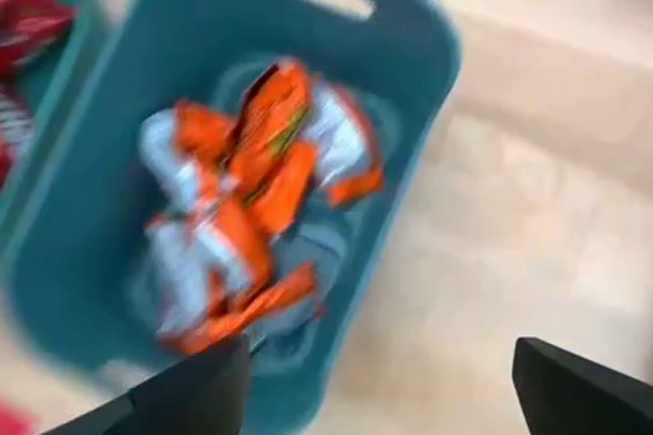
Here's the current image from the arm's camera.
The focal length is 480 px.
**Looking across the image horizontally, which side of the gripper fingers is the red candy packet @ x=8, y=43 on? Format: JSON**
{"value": "left"}

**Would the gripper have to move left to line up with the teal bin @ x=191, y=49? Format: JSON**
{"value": true}

